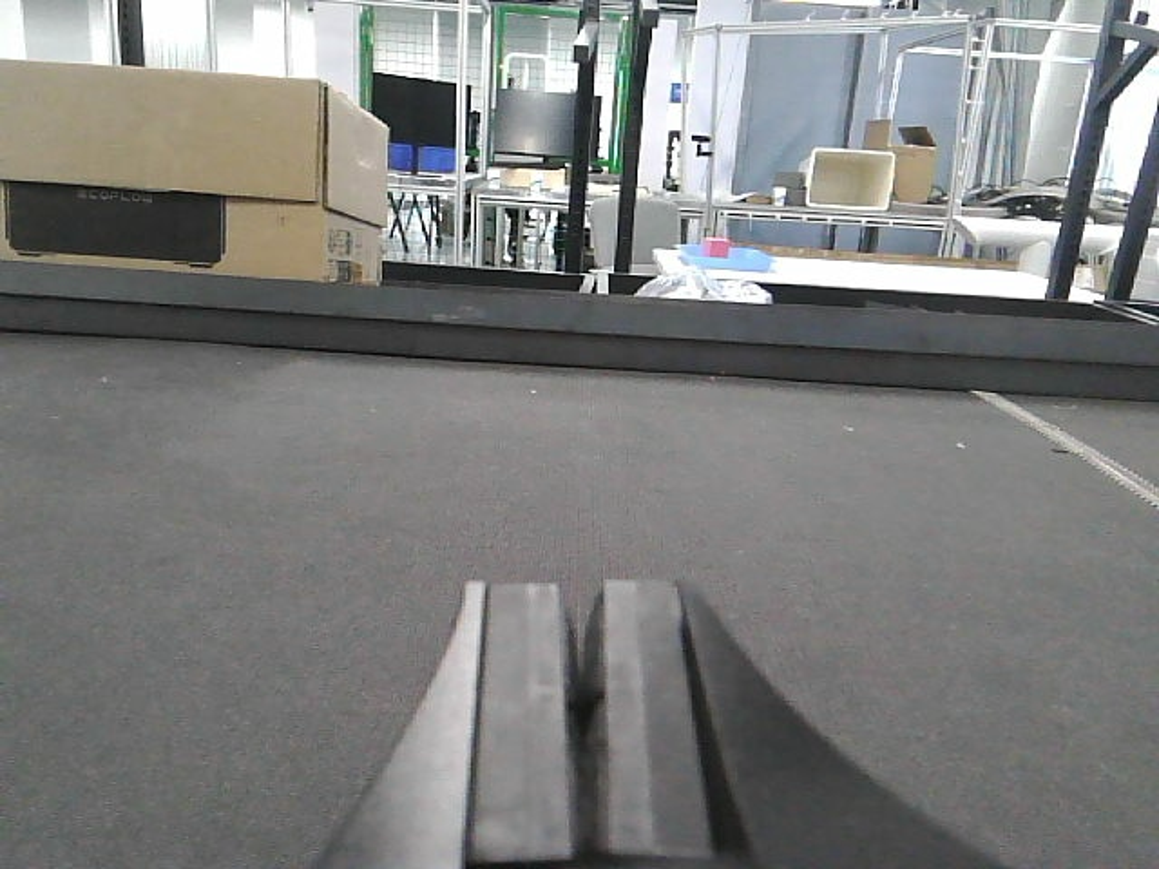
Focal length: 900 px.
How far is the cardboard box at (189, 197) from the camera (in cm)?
94.6
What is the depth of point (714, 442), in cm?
76.1
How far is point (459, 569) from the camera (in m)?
0.517
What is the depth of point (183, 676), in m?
0.402
